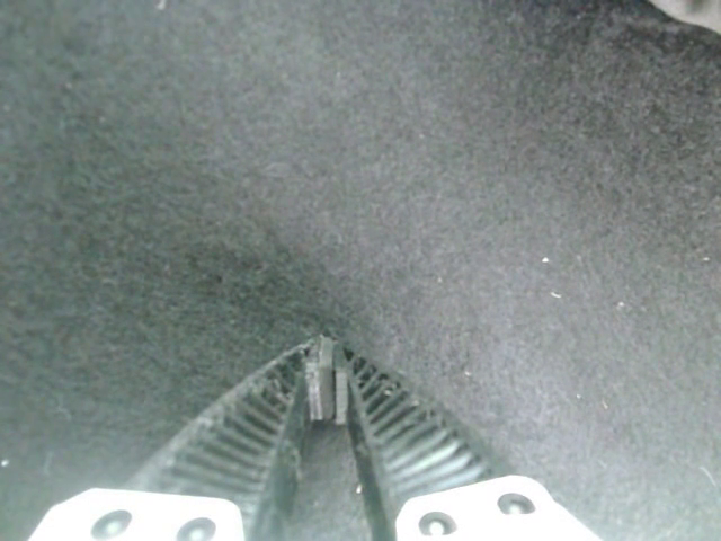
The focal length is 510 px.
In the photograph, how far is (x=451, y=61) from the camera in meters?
0.175

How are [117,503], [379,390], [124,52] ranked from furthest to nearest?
[124,52] > [379,390] > [117,503]

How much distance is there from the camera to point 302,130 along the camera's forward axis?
0.170m

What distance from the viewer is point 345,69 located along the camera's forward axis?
0.560 feet

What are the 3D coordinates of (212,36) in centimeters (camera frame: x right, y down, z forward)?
(-5.2, -7.4, 16.2)

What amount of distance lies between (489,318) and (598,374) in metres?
0.044

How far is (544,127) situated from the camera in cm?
18.1

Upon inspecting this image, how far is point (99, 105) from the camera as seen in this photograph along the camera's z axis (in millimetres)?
156

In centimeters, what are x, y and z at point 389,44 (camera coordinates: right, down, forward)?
(0.5, -7.6, 17.2)

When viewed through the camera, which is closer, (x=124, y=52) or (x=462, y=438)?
(x=462, y=438)

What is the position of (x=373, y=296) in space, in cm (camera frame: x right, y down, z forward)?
(-0.1, 0.9, 16.9)

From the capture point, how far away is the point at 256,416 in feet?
0.324

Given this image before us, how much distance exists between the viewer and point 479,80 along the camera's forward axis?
0.580ft

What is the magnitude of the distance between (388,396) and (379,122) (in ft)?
0.337

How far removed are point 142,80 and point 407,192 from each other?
3.57 inches

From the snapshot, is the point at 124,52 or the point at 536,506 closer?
the point at 536,506

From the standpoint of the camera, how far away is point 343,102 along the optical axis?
0.172 meters

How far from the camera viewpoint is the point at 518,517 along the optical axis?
0.075 m

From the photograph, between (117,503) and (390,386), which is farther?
(390,386)

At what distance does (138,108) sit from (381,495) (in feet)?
0.451

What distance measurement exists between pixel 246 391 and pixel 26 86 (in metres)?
0.117

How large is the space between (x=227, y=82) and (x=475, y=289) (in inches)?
4.20

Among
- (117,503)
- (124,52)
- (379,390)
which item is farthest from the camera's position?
(124,52)
